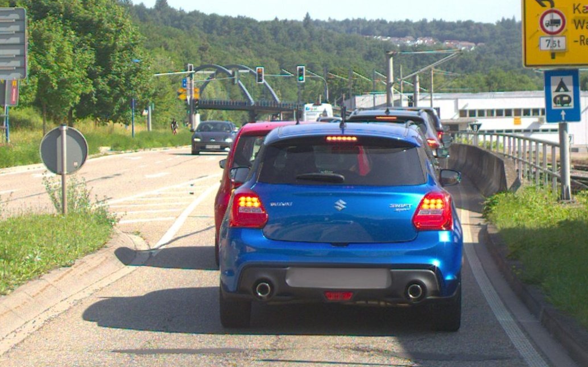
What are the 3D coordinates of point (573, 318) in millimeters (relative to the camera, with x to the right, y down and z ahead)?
(1921, 920, 13489)

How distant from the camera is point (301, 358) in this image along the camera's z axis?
11.9 m

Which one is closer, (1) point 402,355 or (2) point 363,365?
(2) point 363,365

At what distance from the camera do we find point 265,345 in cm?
1292

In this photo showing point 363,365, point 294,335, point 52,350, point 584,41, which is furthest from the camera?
point 584,41

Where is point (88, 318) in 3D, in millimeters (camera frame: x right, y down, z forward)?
(-1483, 974, 14071)

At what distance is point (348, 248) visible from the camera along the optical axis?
13.4 m

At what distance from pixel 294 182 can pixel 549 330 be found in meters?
2.06

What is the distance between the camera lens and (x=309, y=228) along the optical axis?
44.3 ft

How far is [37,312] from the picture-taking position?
46.9 feet

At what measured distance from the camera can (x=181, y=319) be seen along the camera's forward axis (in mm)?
14221

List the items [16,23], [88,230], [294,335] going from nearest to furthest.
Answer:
[294,335], [88,230], [16,23]

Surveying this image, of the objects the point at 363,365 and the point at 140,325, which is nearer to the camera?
the point at 363,365

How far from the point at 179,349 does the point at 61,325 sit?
1.45 metres

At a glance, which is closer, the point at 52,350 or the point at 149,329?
the point at 52,350

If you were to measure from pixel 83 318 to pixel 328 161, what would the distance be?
2209 mm

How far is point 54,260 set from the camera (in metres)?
16.9

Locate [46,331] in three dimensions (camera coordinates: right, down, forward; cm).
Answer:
(-169, 100, 1327)

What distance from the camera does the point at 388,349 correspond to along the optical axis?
12.8m

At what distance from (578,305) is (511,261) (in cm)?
579

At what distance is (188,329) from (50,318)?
1.17 metres

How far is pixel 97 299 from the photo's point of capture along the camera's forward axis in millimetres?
15340

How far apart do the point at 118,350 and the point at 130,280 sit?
496cm
